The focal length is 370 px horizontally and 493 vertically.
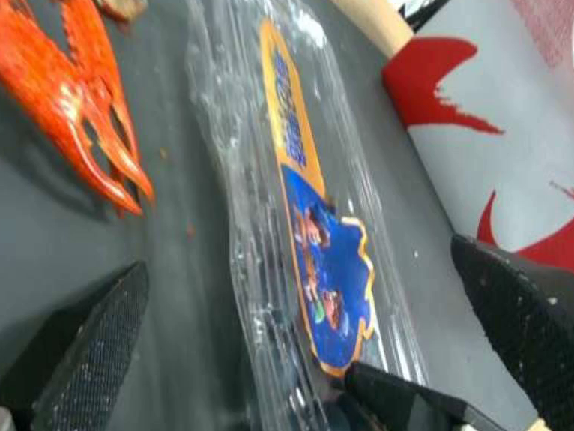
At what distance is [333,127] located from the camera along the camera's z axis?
29.6 centimetres

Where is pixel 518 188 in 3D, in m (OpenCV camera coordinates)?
(0.240, -0.021, 0.394)

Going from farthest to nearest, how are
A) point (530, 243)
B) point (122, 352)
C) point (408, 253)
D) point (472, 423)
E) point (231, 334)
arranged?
1. point (530, 243)
2. point (408, 253)
3. point (231, 334)
4. point (472, 423)
5. point (122, 352)

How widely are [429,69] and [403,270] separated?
223 mm

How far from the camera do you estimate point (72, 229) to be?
119mm

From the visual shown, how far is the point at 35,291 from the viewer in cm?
10.4

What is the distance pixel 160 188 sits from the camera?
0.503 ft

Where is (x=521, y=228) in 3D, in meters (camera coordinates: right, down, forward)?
(0.245, 0.010, 0.397)

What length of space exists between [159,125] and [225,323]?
2.92 inches

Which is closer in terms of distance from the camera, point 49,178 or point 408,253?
point 49,178

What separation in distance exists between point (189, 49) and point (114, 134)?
0.302ft

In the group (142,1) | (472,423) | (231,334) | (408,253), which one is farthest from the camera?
(408,253)

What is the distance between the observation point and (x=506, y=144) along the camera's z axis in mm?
395

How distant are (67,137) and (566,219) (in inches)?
17.17

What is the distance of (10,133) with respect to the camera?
115 millimetres

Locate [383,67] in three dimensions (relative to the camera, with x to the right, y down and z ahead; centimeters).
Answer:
(12.6, -14.7, 49.8)

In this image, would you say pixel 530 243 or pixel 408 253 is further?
pixel 530 243

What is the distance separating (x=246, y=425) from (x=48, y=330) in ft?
0.270

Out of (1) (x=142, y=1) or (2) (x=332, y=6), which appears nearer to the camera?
(1) (x=142, y=1)

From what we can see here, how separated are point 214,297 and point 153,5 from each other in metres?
0.126

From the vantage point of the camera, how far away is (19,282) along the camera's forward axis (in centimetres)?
10.2

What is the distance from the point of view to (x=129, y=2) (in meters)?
0.179

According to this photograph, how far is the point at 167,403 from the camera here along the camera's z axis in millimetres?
122
